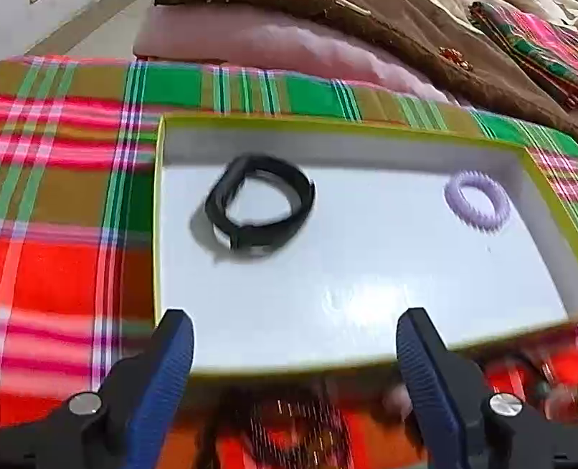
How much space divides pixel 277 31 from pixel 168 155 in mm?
243

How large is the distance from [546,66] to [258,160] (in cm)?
59.4

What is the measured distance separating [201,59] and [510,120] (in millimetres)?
343

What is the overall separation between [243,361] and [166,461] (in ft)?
0.20

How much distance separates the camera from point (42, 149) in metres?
0.24

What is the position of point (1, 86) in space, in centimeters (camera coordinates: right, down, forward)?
(-21.2, -10.4, 26.0)

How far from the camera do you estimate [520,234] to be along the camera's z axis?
0.982ft

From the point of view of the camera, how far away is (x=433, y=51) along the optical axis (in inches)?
19.33

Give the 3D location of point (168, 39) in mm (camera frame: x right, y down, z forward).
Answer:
(-139, -221, 456)

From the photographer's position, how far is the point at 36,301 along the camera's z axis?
0.617 feet

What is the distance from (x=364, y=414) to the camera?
199 millimetres

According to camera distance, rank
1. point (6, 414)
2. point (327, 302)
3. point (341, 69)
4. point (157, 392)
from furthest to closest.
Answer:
point (341, 69)
point (327, 302)
point (6, 414)
point (157, 392)

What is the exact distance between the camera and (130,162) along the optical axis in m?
0.26

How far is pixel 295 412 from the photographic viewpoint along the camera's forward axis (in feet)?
0.60

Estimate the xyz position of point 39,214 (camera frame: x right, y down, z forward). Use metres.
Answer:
(-0.138, -0.009, 0.217)

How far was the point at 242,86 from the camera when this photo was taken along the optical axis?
12.63 inches

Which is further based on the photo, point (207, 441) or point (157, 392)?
point (207, 441)

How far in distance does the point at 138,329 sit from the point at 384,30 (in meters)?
0.40

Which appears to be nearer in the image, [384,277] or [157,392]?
[157,392]

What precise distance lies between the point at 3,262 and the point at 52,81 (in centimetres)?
15.5

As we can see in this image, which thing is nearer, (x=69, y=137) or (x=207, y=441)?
(x=207, y=441)

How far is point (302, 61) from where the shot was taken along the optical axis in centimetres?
43.8

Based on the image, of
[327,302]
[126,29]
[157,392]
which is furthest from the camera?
[126,29]
